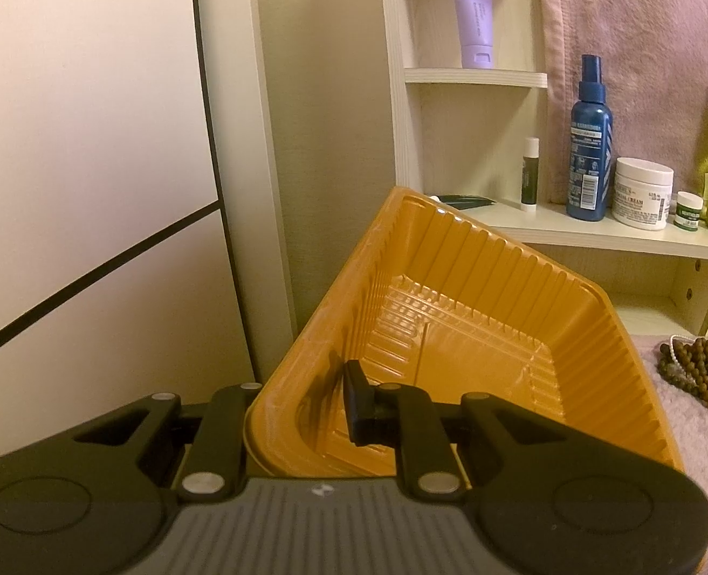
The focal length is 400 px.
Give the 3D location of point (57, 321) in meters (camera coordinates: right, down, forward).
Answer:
(-0.230, 0.029, 0.252)

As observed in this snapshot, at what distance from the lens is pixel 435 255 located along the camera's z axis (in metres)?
0.318

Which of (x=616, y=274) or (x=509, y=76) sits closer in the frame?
(x=509, y=76)

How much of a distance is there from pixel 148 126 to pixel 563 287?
1.302 ft

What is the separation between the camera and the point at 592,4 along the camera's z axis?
26.7 centimetres

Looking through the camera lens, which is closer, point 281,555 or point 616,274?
point 281,555

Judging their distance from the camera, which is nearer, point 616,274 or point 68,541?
point 68,541

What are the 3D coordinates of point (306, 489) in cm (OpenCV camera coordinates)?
(-0.8, 3.4, 6.2)

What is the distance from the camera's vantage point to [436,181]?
414 millimetres

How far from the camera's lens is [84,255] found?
273 mm

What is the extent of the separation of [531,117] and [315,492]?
406mm

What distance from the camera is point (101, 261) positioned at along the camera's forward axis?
0.291 m

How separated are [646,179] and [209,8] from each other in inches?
18.51

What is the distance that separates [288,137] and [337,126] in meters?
0.059

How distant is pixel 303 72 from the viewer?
0.396 metres

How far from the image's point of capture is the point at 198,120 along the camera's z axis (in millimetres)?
376

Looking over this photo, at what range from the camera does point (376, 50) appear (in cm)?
37.2

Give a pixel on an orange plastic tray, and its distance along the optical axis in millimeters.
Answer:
[467,317], 312 millimeters
